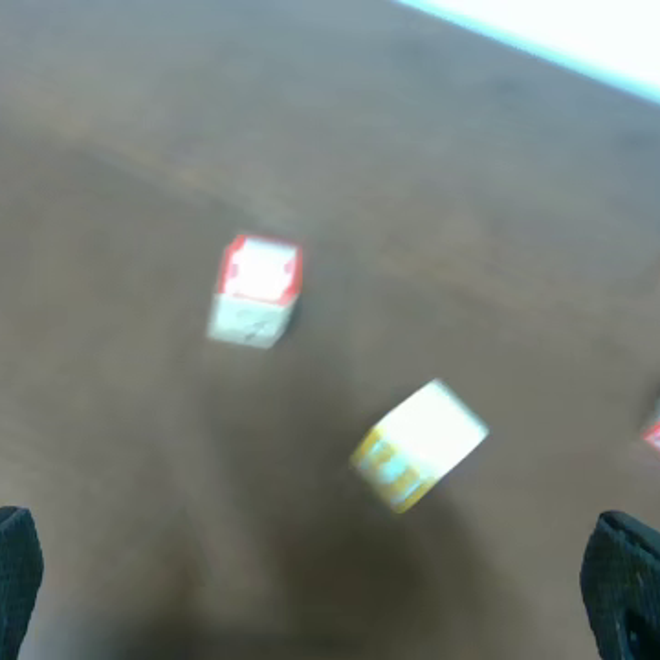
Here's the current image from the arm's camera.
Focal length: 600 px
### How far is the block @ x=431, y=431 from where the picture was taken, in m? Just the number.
0.220

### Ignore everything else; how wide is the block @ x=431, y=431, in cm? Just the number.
2.9

